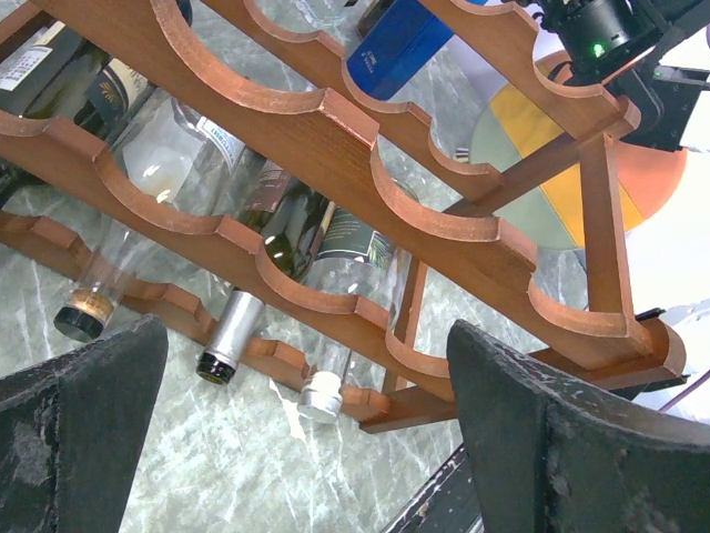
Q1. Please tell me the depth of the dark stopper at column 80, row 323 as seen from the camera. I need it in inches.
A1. Approximately 11.2 inches.

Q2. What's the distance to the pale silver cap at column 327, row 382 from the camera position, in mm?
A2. Roughly 374 millimeters from the viewpoint.

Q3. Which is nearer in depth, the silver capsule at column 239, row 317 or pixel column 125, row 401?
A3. Pixel column 125, row 401, I think.

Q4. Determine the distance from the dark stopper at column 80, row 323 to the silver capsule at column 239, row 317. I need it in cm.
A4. Roughly 11.3 centimeters in a straight line.

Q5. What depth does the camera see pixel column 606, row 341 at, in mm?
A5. 255 millimeters from the camera.

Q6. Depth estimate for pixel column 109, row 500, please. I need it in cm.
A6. 10.7 centimeters or so.

